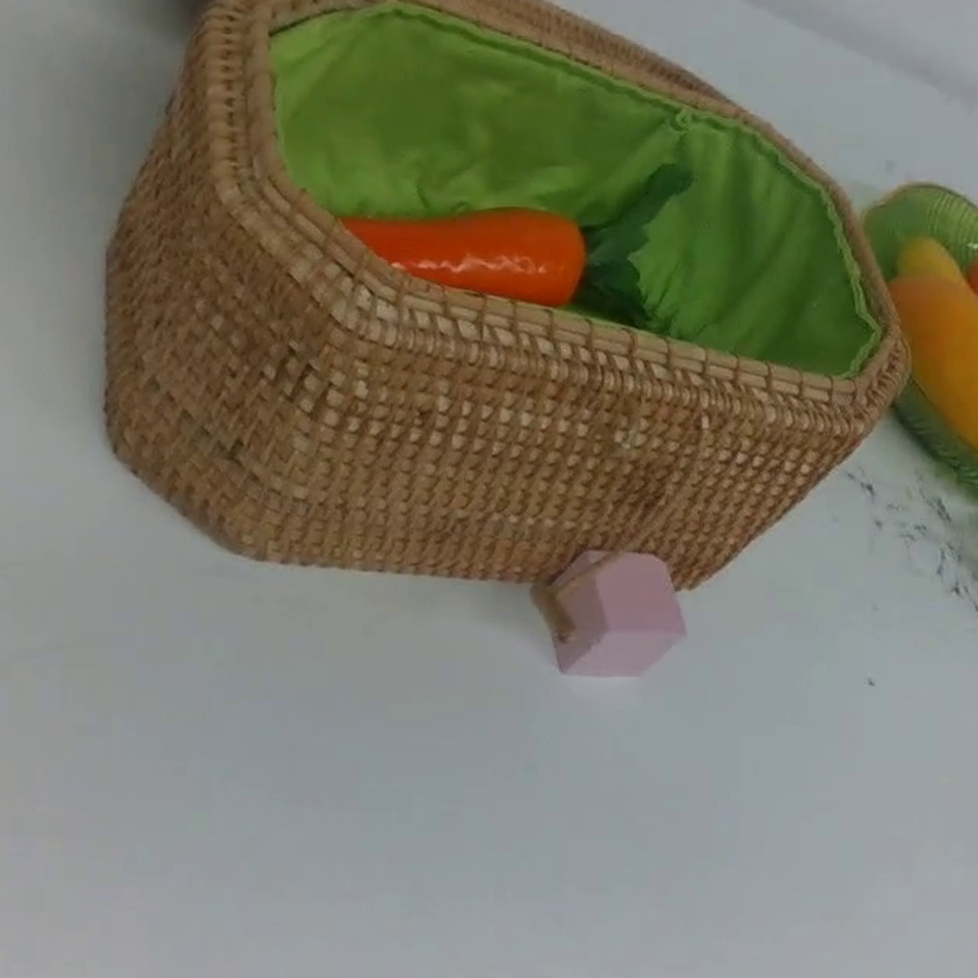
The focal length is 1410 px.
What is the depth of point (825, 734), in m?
0.580
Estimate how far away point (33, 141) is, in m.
0.550
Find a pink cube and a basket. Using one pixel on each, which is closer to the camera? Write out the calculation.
Pink cube: pixel (616, 596), depth ≈ 51.5 cm
Basket: pixel (386, 423), depth ≈ 43.7 cm
Compare the depths: 43.7 < 51.5
Closer to the camera: basket
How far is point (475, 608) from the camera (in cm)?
52.4
